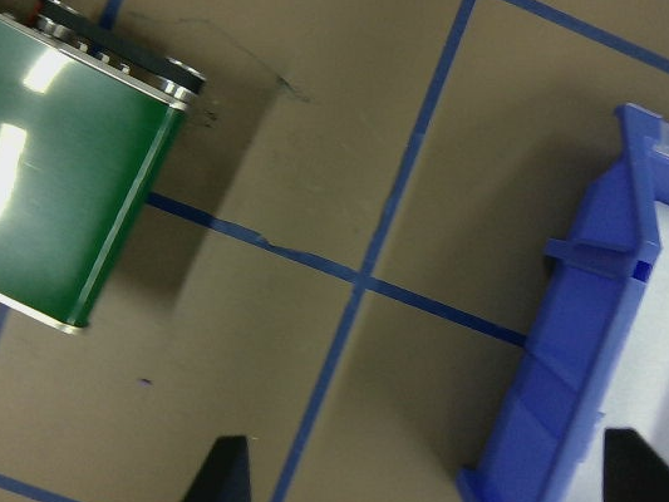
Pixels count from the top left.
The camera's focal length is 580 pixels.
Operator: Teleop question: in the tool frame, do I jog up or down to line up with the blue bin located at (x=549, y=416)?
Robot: Down
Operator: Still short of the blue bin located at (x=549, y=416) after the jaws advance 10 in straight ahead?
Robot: Nope
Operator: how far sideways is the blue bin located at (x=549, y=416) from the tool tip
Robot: Right 9.6 cm
